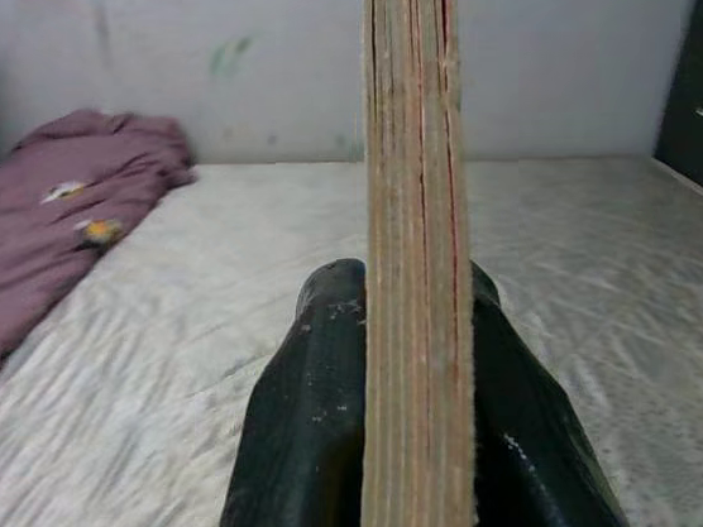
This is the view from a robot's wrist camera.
The spot at pixel (x=84, y=403) lies at roughly 62.4 centimeters from the camera.
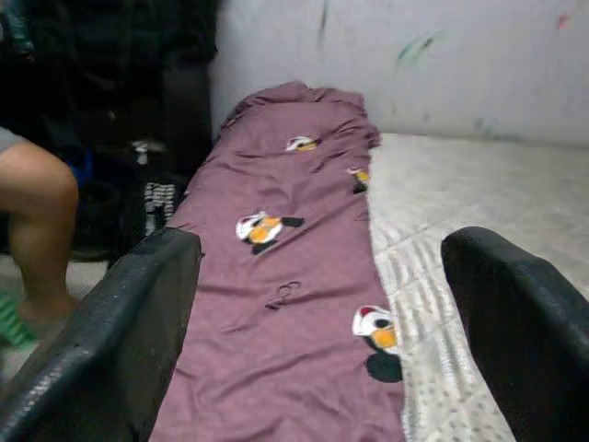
The spot at pixel (x=356, y=162) lies at roughly 101.0 centimeters from the camera.
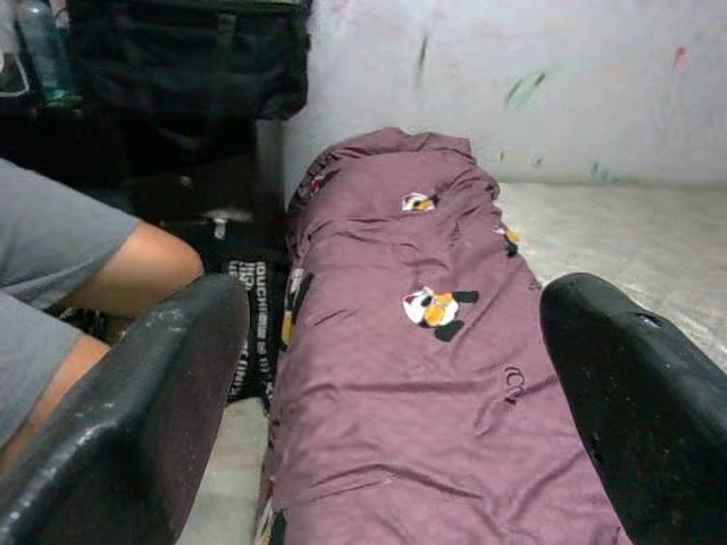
The spot at pixel (x=495, y=251) lies at roughly 93.1 centimeters from the camera.
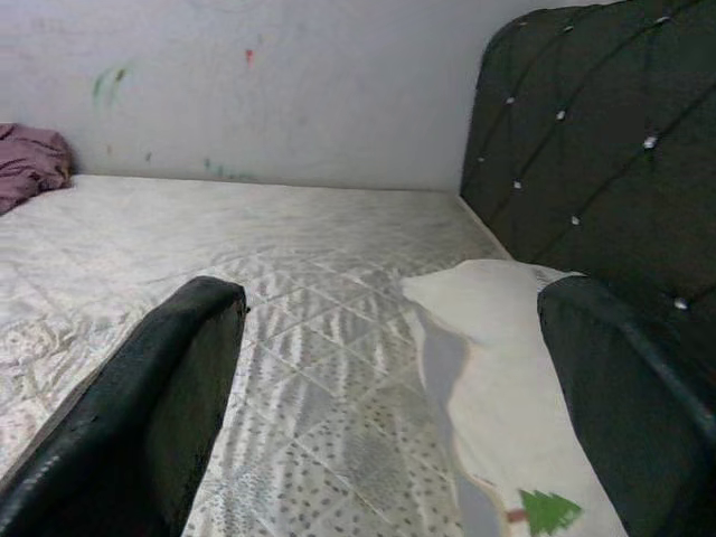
The spot at pixel (x=634, y=397) lies at roughly 7.3 centimeters from the camera.
